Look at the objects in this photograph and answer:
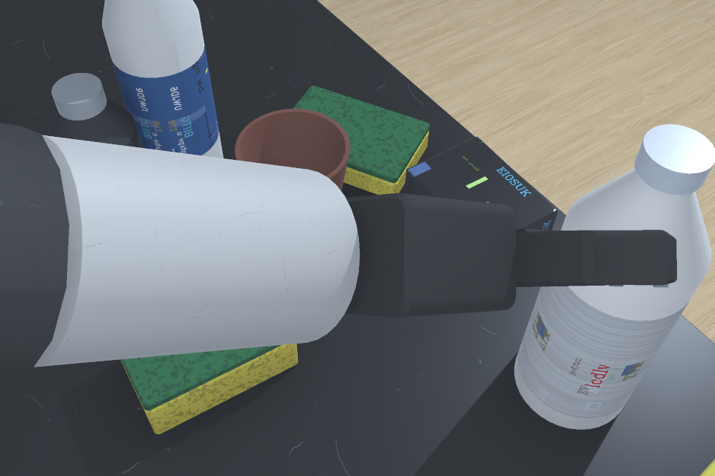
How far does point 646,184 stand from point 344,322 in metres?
0.231

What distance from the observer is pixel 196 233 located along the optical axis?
15.1 centimetres

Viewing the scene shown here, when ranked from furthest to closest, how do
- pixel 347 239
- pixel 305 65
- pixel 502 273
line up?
1. pixel 305 65
2. pixel 502 273
3. pixel 347 239

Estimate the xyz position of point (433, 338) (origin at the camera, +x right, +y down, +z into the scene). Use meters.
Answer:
(0.049, 0.065, 0.489)

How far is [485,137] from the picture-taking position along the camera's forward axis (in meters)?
1.563

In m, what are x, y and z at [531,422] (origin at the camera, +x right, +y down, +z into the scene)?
(0.104, 0.111, 0.453)

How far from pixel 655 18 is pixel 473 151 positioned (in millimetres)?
1511

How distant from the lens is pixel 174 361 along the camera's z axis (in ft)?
1.420

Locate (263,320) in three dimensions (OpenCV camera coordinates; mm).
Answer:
(-21, 19, 170)

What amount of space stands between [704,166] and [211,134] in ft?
1.096

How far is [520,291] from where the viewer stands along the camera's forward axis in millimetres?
513

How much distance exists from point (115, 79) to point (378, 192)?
26.0 cm

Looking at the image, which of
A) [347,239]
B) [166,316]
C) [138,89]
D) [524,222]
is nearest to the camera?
[166,316]

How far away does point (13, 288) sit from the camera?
12.5 cm

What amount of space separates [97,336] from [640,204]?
259 millimetres

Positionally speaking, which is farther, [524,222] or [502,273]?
[524,222]

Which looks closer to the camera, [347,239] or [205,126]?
[347,239]

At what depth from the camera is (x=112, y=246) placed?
0.138m

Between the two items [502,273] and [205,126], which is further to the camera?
[205,126]

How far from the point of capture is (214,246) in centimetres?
15.4

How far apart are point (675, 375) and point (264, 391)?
0.844 ft

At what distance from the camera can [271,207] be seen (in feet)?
0.552

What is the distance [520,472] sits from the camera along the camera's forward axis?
0.433 metres
